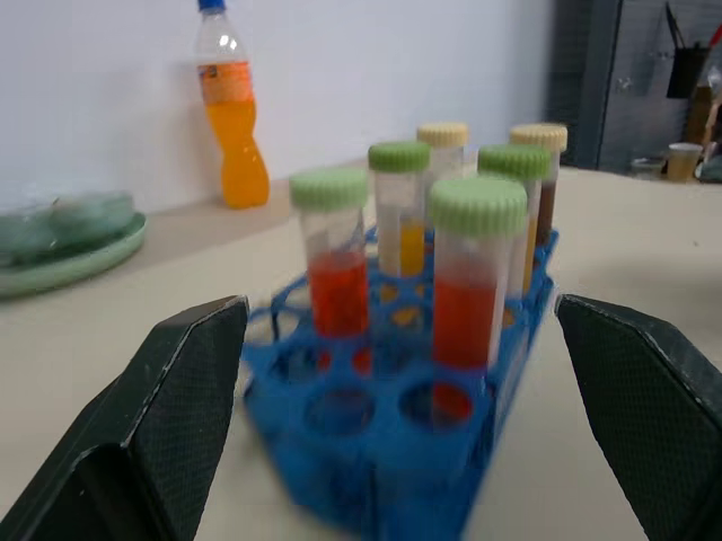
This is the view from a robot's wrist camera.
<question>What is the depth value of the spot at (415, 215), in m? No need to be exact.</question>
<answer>0.25 metres</answer>
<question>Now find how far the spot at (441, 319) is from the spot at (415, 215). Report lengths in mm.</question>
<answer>86 millimetres</answer>
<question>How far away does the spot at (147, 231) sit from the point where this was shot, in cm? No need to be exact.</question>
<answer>52 centimetres</answer>
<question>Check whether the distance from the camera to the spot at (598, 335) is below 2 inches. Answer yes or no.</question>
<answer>No</answer>
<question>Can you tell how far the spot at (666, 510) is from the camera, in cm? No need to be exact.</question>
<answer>7 centimetres</answer>
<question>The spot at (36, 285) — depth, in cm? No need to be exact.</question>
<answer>38 centimetres</answer>
